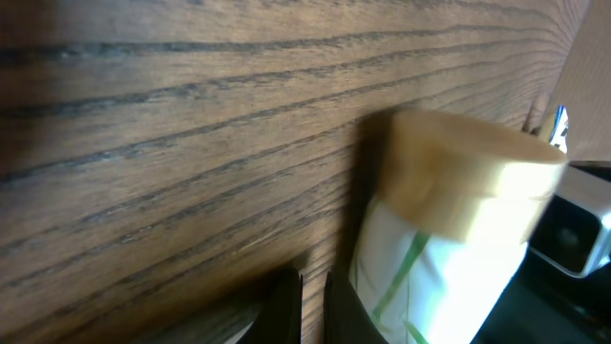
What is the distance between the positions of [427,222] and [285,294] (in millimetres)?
40

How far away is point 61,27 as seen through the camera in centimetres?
3.8

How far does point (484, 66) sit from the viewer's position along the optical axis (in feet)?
0.59

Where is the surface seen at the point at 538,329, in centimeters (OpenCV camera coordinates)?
(12.2, 8.2, 16.1)

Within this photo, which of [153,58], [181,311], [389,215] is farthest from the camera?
[389,215]

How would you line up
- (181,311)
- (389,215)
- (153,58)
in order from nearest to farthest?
(153,58) < (181,311) < (389,215)

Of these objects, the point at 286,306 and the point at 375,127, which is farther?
the point at 375,127

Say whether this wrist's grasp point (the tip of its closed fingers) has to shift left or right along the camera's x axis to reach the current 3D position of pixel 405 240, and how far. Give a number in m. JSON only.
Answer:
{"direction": "right", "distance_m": 0.028}

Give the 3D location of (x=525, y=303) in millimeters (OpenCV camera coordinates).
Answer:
(120, 71, 168)

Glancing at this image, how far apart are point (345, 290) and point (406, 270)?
0.065 ft

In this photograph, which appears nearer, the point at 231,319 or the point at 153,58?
the point at 153,58

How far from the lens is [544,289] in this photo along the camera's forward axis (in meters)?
0.17

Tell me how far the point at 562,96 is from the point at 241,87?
0.74m

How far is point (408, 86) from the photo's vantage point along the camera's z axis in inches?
4.50

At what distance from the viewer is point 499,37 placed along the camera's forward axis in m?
0.18

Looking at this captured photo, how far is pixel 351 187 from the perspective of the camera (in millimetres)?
108

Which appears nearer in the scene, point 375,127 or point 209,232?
point 209,232

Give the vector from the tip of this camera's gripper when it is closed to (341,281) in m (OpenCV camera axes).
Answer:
(0.010, -0.005, -0.013)

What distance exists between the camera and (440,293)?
8.3 centimetres

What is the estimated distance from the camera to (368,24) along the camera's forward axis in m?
0.08

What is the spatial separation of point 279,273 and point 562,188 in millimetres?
146

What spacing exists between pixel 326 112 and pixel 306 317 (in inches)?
3.08

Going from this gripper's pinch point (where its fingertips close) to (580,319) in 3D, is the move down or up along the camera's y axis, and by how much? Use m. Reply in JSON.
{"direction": "down", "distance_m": 0.040}

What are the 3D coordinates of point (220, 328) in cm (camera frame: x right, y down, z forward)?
(-2.3, 4.0, 8.0)

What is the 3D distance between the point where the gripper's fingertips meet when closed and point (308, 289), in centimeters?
1.6

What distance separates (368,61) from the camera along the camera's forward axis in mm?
90
